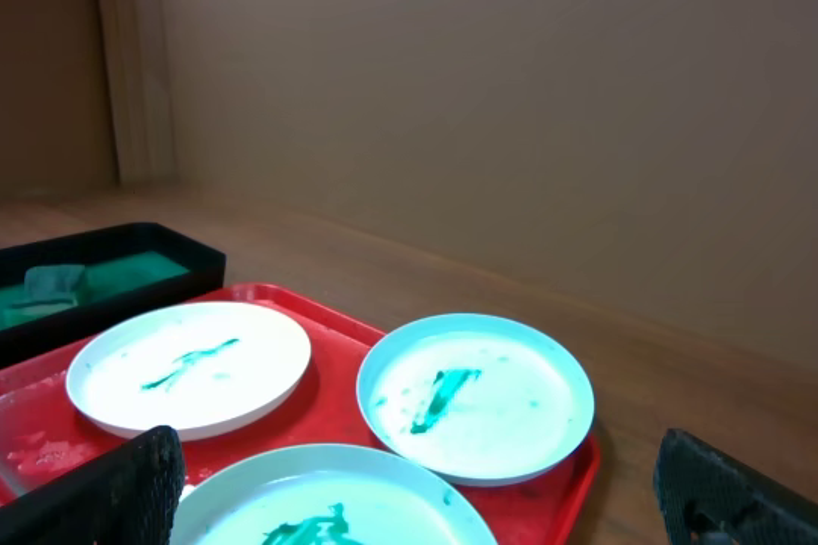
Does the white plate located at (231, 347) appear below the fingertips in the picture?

no

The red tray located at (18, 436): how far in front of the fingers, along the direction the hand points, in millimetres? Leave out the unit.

184

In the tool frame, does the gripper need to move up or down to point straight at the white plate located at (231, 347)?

down

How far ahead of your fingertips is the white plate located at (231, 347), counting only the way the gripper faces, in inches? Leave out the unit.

12.2

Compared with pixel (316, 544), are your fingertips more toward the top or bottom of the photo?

top

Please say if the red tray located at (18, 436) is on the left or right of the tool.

left

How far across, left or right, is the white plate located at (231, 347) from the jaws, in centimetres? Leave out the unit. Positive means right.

-17.6

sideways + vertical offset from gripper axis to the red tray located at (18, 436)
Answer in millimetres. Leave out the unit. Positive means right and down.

[-278, 173]

